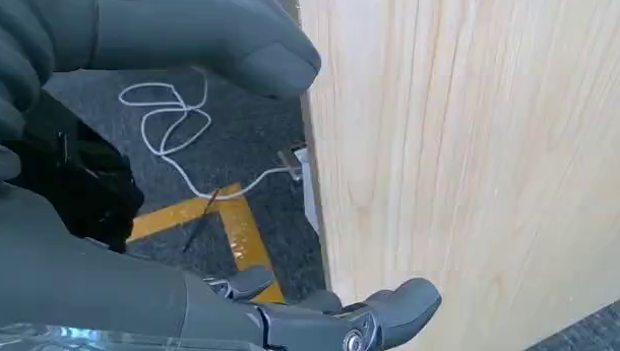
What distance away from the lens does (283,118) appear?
1112 millimetres

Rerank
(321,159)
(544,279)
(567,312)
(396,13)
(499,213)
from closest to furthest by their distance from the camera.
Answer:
(396,13) < (321,159) < (499,213) < (544,279) < (567,312)

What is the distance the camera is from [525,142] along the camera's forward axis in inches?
12.43

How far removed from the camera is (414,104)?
24.8 cm

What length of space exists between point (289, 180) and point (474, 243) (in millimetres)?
608

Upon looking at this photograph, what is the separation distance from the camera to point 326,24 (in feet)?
0.646

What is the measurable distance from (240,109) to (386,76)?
0.949 m

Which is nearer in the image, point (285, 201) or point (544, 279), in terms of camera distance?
point (544, 279)

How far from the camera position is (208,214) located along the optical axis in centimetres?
90.6

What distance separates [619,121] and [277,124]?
82.1 centimetres

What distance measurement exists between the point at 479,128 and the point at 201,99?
3.290 ft

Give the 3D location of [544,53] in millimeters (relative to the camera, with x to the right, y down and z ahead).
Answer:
(143, -74, 263)

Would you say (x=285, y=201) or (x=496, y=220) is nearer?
(x=496, y=220)

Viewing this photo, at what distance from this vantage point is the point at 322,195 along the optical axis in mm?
267

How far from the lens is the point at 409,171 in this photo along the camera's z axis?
0.930ft

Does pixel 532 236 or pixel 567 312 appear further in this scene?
pixel 567 312

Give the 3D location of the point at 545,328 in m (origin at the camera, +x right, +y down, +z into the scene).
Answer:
(0.347, 0.225, 0.634)

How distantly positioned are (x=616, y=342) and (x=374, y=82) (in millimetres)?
687

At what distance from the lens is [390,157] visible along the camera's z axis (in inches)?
10.58

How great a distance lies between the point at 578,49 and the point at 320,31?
18.3cm

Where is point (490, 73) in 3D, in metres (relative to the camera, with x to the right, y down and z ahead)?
(0.107, -0.060, 0.256)

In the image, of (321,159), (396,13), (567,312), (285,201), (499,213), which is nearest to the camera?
(396,13)

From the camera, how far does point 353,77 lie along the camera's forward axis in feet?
0.724
